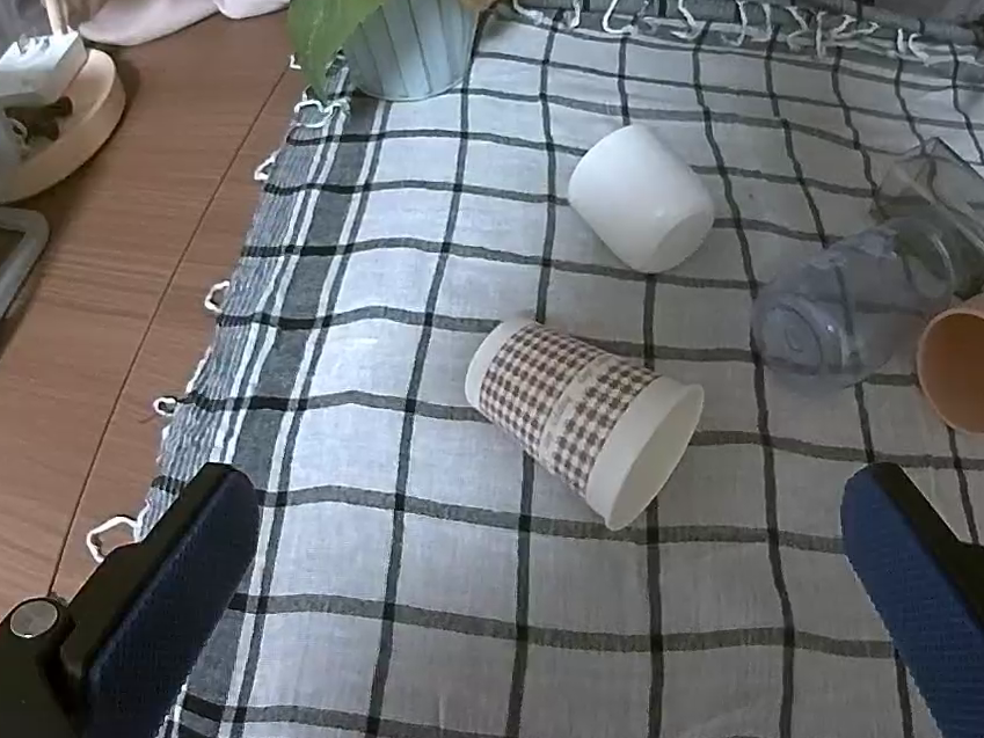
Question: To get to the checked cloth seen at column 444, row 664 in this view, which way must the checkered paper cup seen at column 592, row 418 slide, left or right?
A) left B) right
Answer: A)

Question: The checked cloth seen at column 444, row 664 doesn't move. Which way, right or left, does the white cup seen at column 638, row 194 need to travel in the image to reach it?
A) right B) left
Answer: B)

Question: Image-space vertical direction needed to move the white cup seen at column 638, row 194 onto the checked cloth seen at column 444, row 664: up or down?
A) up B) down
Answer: B)

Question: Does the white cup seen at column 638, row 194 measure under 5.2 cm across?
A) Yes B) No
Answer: B)

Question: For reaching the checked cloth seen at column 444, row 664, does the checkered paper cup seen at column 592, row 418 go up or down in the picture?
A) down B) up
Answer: A)

